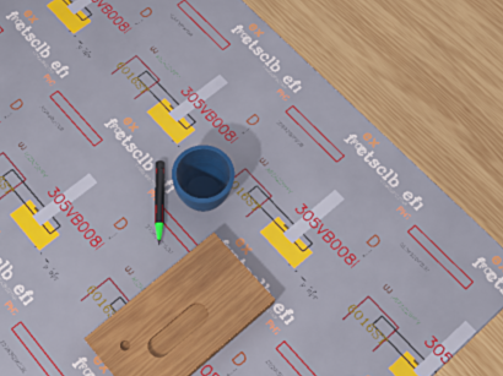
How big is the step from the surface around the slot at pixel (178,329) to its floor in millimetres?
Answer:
roughly 6 mm
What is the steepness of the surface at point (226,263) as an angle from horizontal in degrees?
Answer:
roughly 0°
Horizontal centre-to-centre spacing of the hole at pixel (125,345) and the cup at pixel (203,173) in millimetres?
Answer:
roughly 172 mm
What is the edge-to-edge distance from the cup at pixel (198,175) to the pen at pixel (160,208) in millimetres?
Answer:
roughly 16 mm
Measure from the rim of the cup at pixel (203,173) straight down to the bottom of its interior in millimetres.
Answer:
roughly 45 mm
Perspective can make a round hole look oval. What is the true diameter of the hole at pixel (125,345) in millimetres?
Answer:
roughly 9 mm
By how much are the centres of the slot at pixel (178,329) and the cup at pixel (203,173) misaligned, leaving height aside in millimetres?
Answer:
roughly 144 mm
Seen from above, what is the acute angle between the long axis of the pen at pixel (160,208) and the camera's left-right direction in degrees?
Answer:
roughly 88°
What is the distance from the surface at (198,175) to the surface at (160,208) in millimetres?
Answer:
roughly 52 mm
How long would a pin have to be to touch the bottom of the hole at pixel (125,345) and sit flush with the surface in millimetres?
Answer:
roughly 5 mm
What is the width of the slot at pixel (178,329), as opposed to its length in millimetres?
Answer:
roughly 21 mm
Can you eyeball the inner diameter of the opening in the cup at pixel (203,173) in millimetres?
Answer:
roughly 51 mm
